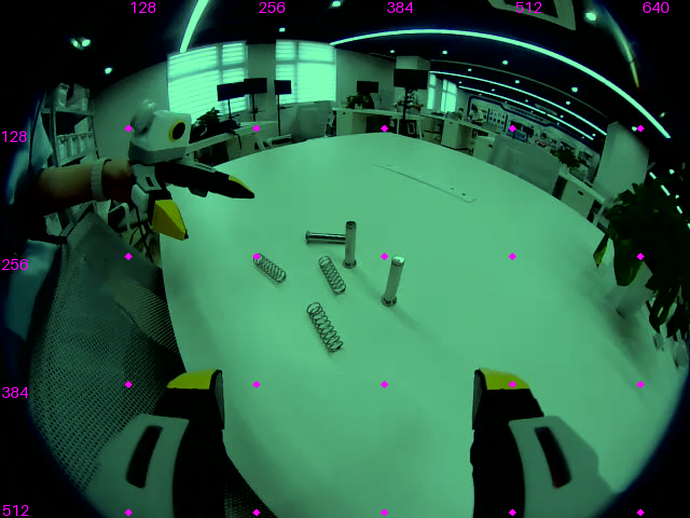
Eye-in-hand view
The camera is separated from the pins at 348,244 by 26.3 cm.
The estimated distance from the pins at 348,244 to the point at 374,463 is 22.3 cm.
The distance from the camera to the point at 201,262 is 28.5 cm.
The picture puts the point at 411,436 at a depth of 14.0 cm.
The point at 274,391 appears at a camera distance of 16.7 cm.
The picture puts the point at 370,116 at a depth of 335.2 cm.
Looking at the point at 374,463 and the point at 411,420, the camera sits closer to the point at 374,463.
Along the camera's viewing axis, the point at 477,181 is 58.3 cm out.
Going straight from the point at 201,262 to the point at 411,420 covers 32.7 cm.
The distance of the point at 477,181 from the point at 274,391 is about 71.6 cm.
